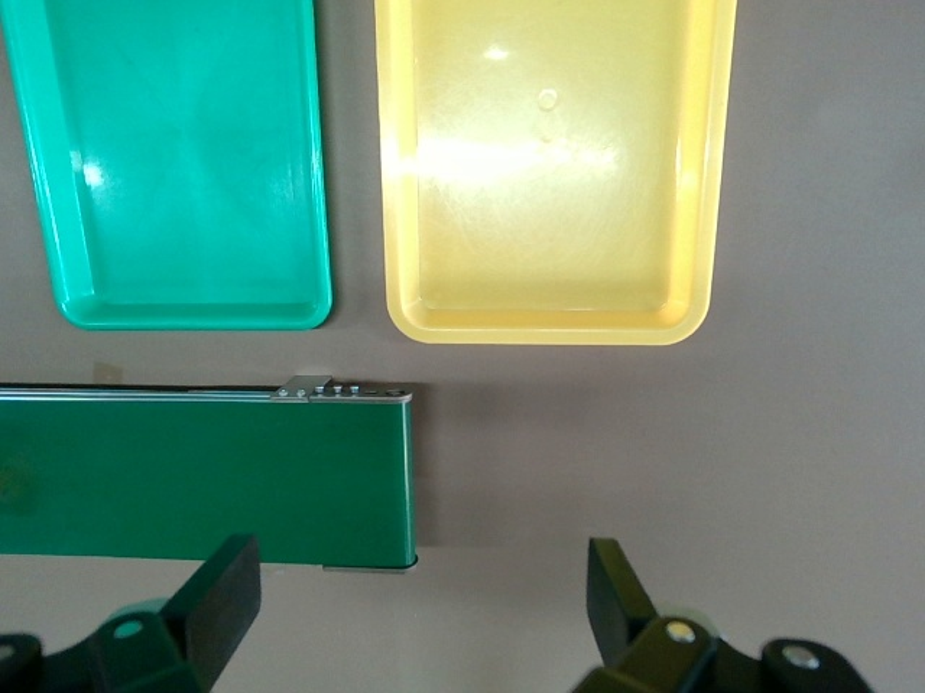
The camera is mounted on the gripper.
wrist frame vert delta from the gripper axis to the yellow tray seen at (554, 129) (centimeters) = up: 20
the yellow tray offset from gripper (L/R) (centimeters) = right: 9
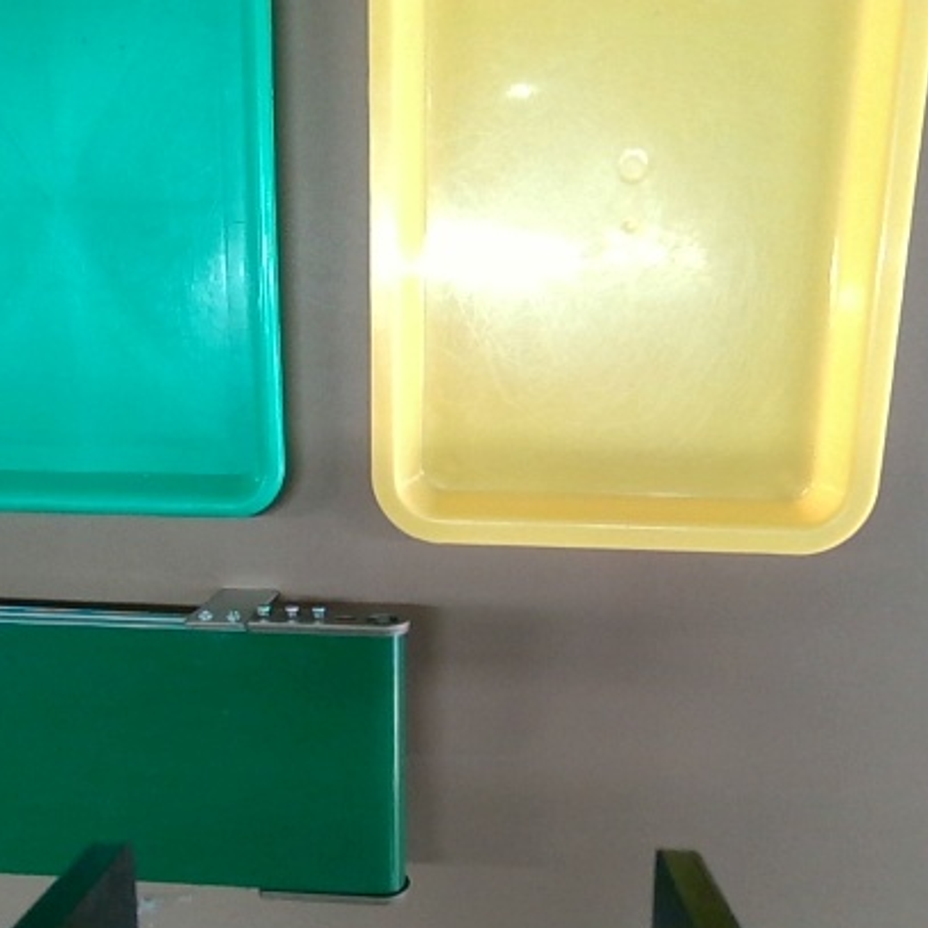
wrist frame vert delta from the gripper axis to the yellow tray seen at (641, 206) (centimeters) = up: 20
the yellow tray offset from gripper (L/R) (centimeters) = right: 11
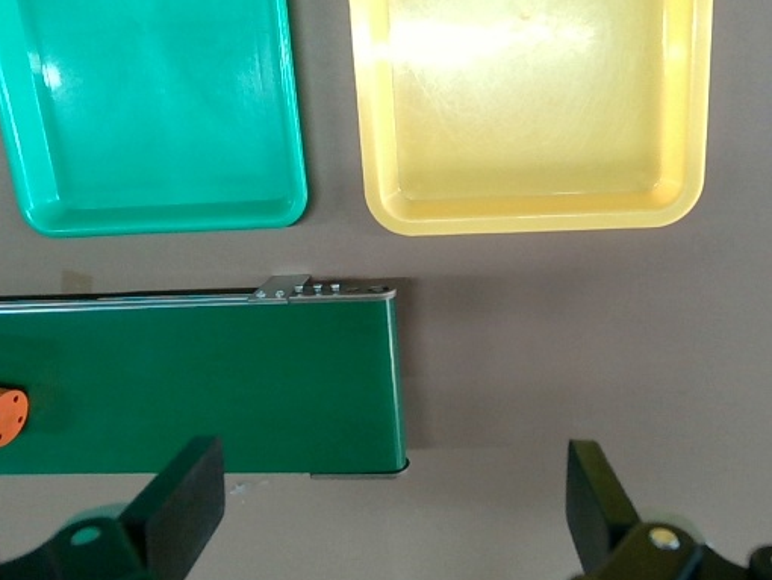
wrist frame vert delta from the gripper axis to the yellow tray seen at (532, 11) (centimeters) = up: 20
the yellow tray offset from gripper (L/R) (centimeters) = right: 9
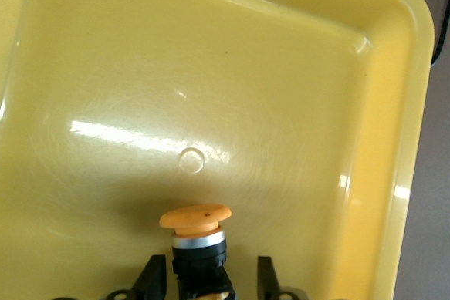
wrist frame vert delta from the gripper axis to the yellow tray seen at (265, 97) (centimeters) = up: 10
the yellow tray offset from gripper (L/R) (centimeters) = right: 3
